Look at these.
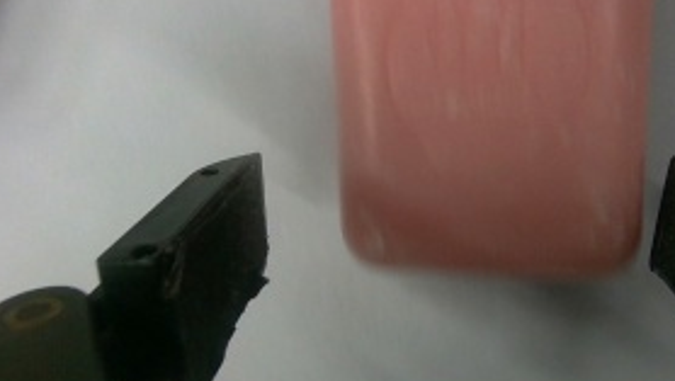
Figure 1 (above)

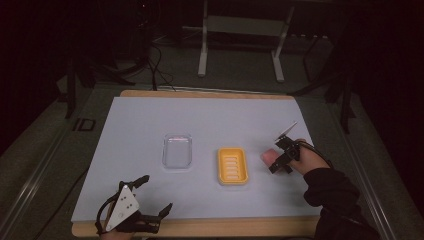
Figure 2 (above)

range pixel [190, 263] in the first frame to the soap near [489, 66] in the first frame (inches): 2.0
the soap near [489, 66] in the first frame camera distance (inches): 3.1
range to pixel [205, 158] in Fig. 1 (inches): 5.1
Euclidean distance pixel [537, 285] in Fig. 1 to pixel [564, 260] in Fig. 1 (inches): 1.4
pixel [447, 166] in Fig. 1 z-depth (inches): 3.4
